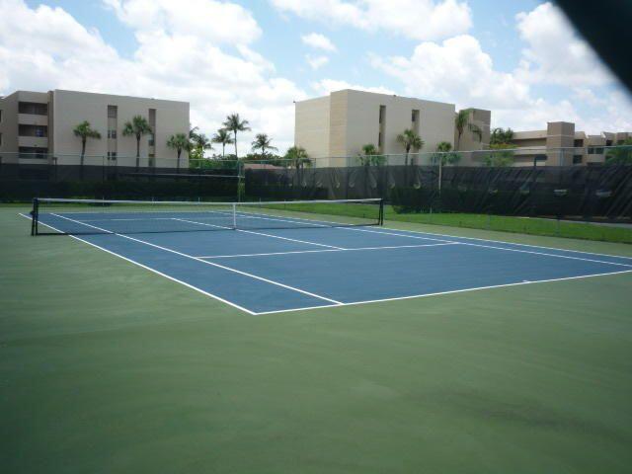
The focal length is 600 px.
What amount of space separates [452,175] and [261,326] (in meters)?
17.4

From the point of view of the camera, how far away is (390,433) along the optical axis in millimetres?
3604

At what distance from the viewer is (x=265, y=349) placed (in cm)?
539

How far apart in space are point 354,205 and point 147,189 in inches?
446

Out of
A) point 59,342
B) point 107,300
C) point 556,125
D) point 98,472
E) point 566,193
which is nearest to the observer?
point 98,472

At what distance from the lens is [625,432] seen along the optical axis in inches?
145

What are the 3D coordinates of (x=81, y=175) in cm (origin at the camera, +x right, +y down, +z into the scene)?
(-1139, -300, 2914)

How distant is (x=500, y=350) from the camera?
5.50 meters

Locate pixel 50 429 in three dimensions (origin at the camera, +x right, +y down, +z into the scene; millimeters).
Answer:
(-1561, 1131, 3533)

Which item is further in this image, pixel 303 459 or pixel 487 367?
pixel 487 367

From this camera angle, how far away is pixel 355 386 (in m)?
4.45

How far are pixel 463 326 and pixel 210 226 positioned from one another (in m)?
13.1

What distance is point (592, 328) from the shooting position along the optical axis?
252 inches

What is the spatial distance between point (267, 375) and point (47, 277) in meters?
5.52

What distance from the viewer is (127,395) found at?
414 centimetres

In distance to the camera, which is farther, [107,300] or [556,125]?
[556,125]

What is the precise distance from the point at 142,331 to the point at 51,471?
295 cm

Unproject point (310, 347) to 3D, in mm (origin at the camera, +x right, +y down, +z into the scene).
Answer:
(-50, 1006, 5480)

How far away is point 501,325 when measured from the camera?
21.3ft

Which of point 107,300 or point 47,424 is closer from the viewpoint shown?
point 47,424

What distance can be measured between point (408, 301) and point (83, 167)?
2513cm

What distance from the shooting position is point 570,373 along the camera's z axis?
15.9 ft

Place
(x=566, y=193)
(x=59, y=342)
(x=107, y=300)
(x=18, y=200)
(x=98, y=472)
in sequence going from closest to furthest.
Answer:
(x=98, y=472), (x=59, y=342), (x=107, y=300), (x=566, y=193), (x=18, y=200)
